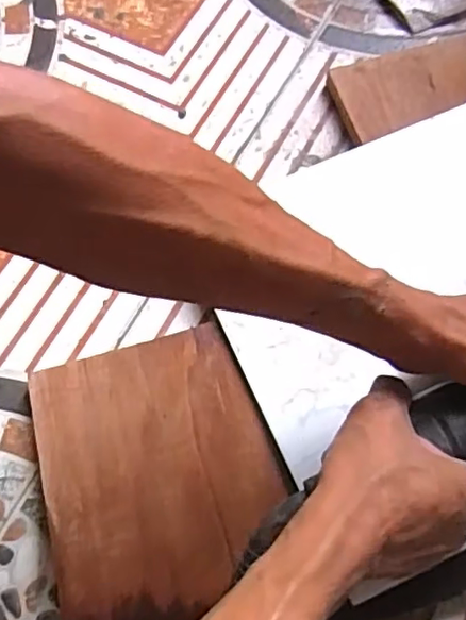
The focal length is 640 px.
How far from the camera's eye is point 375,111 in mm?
544

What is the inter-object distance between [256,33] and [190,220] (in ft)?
1.338

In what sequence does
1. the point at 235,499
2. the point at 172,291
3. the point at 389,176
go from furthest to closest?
the point at 389,176
the point at 235,499
the point at 172,291

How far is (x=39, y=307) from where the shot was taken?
0.512 metres

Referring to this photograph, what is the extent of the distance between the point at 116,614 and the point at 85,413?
13.1 centimetres

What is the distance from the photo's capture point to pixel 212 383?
46.6 centimetres

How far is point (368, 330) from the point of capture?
33.8cm

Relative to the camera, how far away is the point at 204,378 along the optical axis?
1.533 ft

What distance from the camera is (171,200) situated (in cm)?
26.3

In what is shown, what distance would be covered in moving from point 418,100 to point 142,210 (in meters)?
0.378

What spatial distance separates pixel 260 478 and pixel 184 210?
0.234 m

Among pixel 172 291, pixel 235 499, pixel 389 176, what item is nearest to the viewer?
pixel 172 291

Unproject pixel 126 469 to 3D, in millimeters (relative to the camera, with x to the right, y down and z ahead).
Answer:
(-74, 108, 449)

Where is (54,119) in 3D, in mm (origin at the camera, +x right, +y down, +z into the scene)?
(-66, -71, 234)

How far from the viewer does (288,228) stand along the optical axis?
0.994ft

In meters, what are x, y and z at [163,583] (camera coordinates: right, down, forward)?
(-0.044, 0.172, 0.419)

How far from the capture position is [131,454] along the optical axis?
451mm

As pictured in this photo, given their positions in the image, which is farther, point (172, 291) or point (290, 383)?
point (290, 383)

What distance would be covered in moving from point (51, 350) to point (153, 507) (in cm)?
14.9

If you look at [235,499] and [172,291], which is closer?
[172,291]

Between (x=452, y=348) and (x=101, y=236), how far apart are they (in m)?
0.198

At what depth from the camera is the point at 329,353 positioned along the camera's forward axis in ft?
1.524
